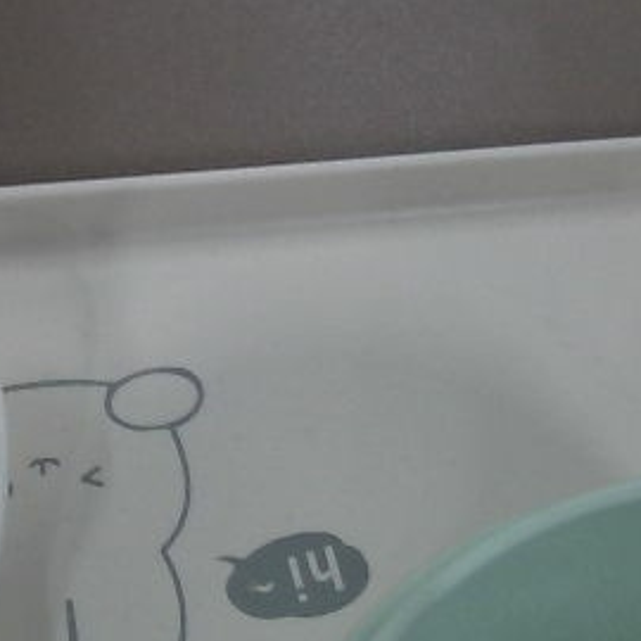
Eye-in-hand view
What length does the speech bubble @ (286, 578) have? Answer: 0.029 m
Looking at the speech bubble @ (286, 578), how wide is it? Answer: 0.016 m
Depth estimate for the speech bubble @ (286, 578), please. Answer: 0.216 m
